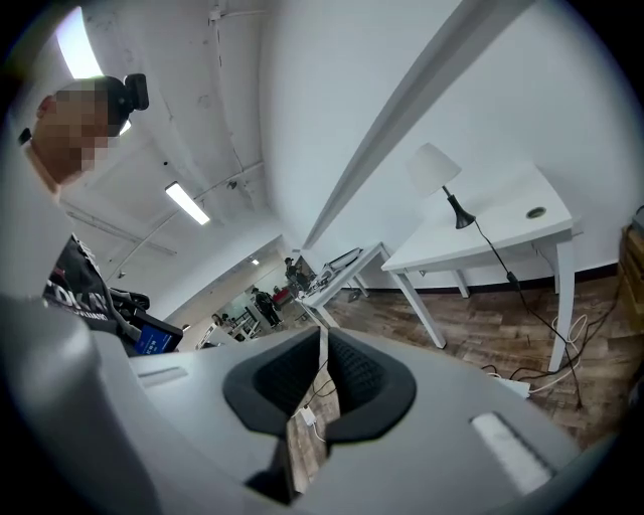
Give the depth of the point at [293, 308] relative to the camera.
A: 27.4 feet
B: 14.2 feet
C: 3.8 feet
D: 7.3 feet
B
Work out how far the point at [435, 195] is from the camera's viewpoint.
A: 1.9 feet
B: 2.7 feet
C: 0.9 feet
D: 1.3 feet
B
What's the range from the camera to the point at [441, 279]?
A: 3.8 feet
B: 1.9 feet
C: 2.7 feet
D: 1.3 feet
A
Between the point at [418, 325] and the point at [374, 276], which is nearer the lens?
A: the point at [418, 325]
B: the point at [374, 276]
A
Assess if the point at [280, 245] is at a larger distance from the camera than the point at [331, 314].
A: No
B: Yes
B
The point at [293, 308] to the point at [280, 245], how far?
A: 6.2 feet
B: 12.4 feet
C: 1.6 feet
D: 3.1 feet
A
Can you measure the point at [331, 314] to the point at [435, 195]?
A: 1.0 feet
B: 2.0 feet
C: 8.1 feet
D: 4.0 feet
C
